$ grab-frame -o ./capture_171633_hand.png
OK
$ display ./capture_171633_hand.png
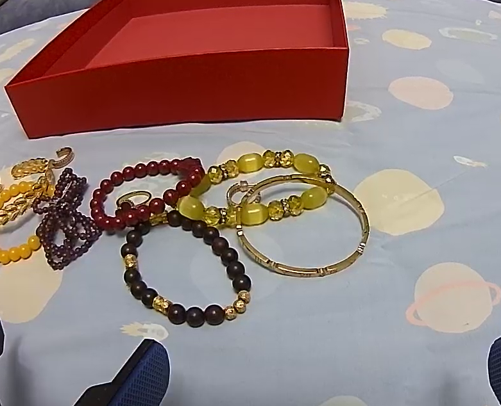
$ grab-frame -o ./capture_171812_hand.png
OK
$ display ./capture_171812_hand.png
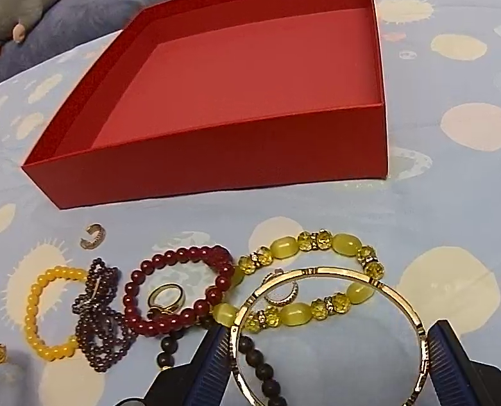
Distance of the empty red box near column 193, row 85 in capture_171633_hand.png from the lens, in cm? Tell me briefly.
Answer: 23.5 centimeters from the camera.
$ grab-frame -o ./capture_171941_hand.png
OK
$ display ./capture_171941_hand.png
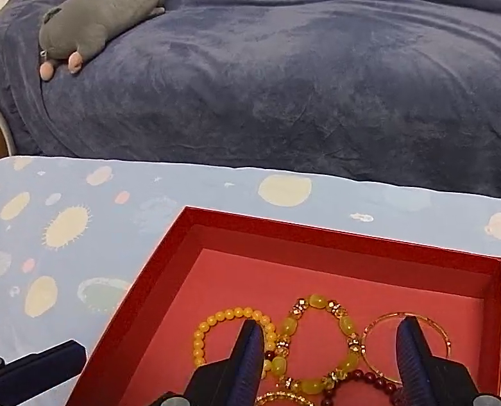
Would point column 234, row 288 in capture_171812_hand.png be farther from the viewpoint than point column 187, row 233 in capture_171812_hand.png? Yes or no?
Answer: No
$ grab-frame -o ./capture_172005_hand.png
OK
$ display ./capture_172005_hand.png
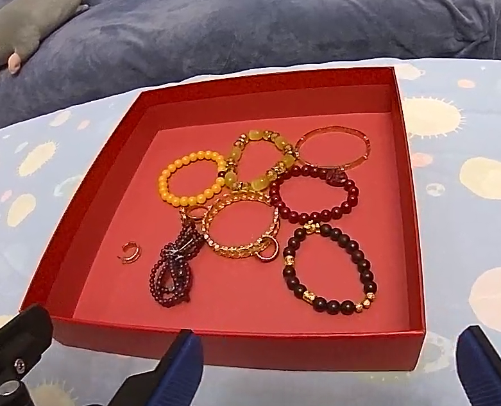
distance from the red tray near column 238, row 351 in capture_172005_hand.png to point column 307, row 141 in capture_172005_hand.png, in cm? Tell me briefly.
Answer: ~20.0 centimeters
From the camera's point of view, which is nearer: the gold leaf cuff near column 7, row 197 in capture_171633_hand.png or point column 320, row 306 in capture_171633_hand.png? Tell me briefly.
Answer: The nearer one is point column 320, row 306 in capture_171633_hand.png.
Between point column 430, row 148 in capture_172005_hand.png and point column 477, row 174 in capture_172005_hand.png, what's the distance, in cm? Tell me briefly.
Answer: It's about 4.7 centimeters.
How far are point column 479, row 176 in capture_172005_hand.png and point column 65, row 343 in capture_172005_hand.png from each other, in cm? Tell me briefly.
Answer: Straight line: 32.6 centimeters.
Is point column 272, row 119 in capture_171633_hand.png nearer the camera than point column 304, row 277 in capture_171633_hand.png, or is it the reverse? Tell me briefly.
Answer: Point column 304, row 277 in capture_171633_hand.png is closer.
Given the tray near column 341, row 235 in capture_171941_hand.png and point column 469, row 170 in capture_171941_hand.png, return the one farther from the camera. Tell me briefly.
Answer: Point column 469, row 170 in capture_171941_hand.png is farther.
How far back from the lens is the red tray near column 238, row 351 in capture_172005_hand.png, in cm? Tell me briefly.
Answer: It's roughly 19.0 centimeters from the lens.
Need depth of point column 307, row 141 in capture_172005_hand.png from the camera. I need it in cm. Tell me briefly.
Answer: 33.5 centimeters or so.
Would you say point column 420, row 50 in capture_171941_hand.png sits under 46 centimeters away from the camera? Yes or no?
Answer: No
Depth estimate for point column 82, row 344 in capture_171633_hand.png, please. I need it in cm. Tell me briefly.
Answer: 15.6 centimeters from the camera.
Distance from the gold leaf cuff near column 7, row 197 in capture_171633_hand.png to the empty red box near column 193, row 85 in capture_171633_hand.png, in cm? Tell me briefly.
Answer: Close to 14.3 centimeters.
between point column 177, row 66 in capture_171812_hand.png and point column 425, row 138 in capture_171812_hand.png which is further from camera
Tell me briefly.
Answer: Looks like point column 177, row 66 in capture_171812_hand.png.
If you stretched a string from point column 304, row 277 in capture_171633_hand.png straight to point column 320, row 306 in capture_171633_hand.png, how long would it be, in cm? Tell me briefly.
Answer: Roughly 1.6 centimeters in a straight line.
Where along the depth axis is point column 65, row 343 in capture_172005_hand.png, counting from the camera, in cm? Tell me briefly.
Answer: Estimated at 24.7 centimeters.
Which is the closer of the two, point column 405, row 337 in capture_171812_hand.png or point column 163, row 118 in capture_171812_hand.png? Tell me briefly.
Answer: Point column 405, row 337 in capture_171812_hand.png.
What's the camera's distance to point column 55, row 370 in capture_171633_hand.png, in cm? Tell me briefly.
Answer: Estimated at 14.8 centimeters.
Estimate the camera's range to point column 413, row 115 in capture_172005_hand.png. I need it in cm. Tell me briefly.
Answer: Close to 33.3 centimeters.
